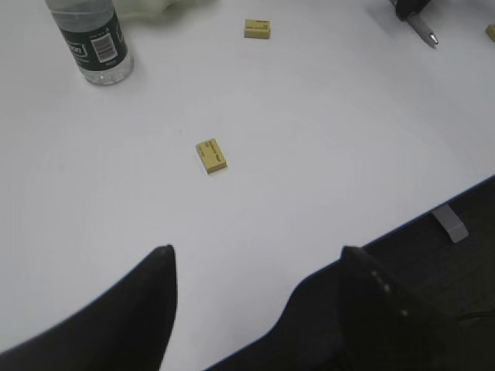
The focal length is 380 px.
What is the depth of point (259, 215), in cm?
36.4
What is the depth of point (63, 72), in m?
0.450
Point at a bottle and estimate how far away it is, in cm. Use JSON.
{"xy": [91, 39], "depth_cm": 38.4}
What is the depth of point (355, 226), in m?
0.361
